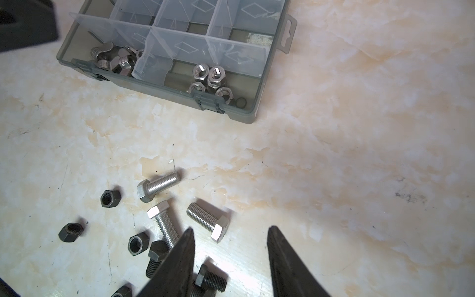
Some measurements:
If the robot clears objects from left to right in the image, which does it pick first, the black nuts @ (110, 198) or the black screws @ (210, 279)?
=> The black nuts
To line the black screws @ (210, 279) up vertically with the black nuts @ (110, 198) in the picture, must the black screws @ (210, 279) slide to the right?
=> No
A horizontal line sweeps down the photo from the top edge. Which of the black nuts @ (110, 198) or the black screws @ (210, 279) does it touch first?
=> The black nuts
